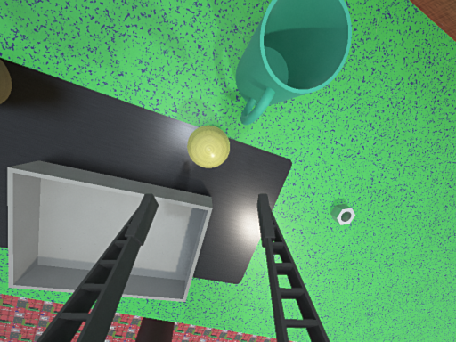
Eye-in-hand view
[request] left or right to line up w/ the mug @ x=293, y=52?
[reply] Right.
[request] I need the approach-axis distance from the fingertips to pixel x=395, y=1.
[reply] 268 mm.
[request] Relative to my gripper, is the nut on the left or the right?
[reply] Right.
